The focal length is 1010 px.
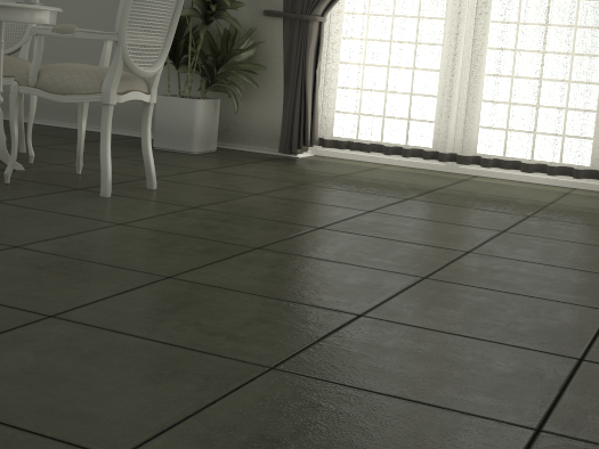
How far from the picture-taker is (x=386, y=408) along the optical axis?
6.91 feet

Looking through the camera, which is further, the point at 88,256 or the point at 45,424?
the point at 88,256

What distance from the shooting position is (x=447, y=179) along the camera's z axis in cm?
627

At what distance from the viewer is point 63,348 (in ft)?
7.49

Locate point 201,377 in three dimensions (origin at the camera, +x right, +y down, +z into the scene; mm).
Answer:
(-211, 328, 2178)

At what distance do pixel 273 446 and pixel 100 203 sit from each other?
8.50 feet

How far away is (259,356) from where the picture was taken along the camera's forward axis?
2.37 metres

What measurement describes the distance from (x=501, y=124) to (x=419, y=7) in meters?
0.89

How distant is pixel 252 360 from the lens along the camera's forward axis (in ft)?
7.65

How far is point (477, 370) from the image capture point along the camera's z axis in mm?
2421

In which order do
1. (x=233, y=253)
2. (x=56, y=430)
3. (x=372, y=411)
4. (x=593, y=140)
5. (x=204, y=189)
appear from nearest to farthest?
(x=56, y=430)
(x=372, y=411)
(x=233, y=253)
(x=204, y=189)
(x=593, y=140)

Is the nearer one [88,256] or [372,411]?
[372,411]

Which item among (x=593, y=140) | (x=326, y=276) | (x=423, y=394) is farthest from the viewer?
(x=593, y=140)

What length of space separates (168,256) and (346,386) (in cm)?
127

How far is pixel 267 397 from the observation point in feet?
6.90

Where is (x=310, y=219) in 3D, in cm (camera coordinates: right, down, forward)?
(5, -2, 434)

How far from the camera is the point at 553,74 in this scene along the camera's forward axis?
6.07 m

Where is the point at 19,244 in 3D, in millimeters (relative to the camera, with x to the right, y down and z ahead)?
(-930, 68, 3316)

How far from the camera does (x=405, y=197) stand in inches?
208

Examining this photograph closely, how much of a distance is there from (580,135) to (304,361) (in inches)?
160

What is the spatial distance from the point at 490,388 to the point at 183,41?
4.69m

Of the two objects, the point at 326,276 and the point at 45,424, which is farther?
the point at 326,276

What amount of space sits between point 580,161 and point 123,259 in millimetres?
3558
